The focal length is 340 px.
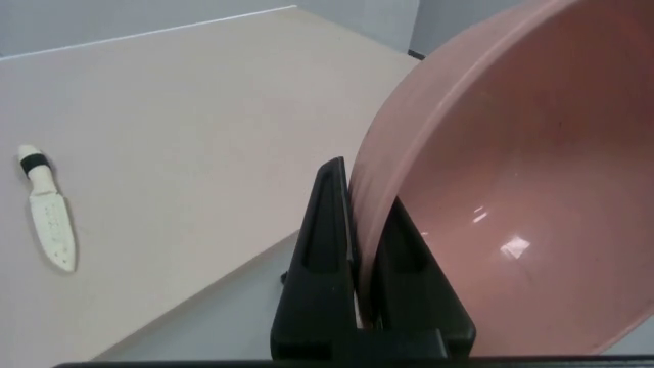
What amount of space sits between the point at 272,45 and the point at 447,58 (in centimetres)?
70.6

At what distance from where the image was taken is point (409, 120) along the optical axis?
0.262 ft

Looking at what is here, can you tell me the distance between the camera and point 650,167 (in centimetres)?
13.1

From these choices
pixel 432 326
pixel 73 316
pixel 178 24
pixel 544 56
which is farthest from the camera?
pixel 178 24

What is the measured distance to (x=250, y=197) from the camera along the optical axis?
38.5 cm

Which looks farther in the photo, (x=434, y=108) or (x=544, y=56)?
(x=544, y=56)

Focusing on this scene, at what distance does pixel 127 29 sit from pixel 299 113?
432 mm

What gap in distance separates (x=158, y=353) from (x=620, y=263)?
14.30 inches

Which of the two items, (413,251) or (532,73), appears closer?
(413,251)

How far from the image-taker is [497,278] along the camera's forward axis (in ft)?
0.502

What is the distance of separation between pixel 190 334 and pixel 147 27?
2.115 feet

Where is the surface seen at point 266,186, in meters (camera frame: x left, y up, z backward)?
(0.069, 0.004, -0.401)

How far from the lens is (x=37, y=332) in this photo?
0.253 metres

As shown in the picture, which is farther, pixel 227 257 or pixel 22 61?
pixel 22 61

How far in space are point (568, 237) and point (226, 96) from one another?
520mm

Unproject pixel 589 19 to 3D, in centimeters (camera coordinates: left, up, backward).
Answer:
(-8.2, 5.2, -10.2)

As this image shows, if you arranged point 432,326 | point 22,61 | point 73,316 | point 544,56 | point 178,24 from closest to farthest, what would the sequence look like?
point 432,326 < point 544,56 < point 73,316 < point 22,61 < point 178,24

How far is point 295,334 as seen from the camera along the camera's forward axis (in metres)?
0.062

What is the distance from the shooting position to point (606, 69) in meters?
0.117

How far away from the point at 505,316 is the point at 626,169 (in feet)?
0.258

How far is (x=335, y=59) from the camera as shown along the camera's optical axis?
2.291 feet

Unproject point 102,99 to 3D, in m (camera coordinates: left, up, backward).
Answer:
(0.342, 0.139, -0.516)

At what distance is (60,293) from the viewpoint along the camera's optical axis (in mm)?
277
